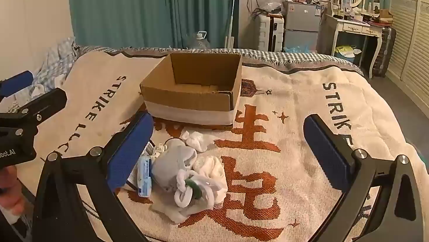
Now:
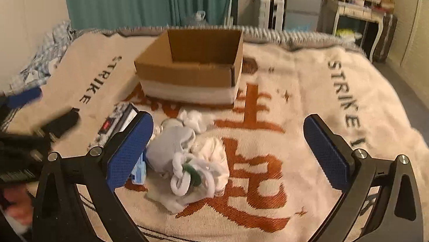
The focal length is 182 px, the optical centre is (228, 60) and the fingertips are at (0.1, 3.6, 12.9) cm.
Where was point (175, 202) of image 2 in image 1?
[178, 213]
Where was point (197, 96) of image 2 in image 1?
[198, 118]
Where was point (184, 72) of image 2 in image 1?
[186, 95]
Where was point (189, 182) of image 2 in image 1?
[191, 195]
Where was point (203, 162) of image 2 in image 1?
[204, 178]
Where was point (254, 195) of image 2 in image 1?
[250, 208]
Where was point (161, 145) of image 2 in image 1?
[166, 163]
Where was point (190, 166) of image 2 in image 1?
[192, 181]
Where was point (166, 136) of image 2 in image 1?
[170, 155]
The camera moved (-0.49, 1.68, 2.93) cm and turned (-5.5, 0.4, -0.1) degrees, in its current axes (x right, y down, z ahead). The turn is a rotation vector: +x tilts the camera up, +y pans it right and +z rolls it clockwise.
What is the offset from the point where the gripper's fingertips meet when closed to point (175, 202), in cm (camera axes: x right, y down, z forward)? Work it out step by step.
Match in image 1: (178, 213)
Lens distortion: too large to triangulate
Depth ≈ 19.0 cm
Right of the camera ≈ -7.6 cm
Down from the camera ≈ 19.9 cm
Offset = (right, down, depth) - fingertips = (-7.6, 19.9, 19.0) - (0.1, 3.6, 12.9) = (-7.7, 16.3, 6.1) cm
Between the fingers? no
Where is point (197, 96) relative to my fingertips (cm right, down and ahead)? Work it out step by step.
Match in image 1: (198, 118)
Lens distortion: small
Corrected for the turn = (198, 118) rotated by (5.5, -0.4, 0.1) degrees = (197, 99)
Disparity in y = 99 - 96 = 3 px, too small to triangulate
Depth ≈ 36.5 cm
Right of the camera ≈ -6.5 cm
Down from the camera ≈ 7.4 cm
Offset = (right, down, depth) - fingertips = (-6.5, 7.4, 36.5) - (0.1, 3.6, 12.9) = (-6.6, 3.8, 23.6) cm
Between the fingers? no
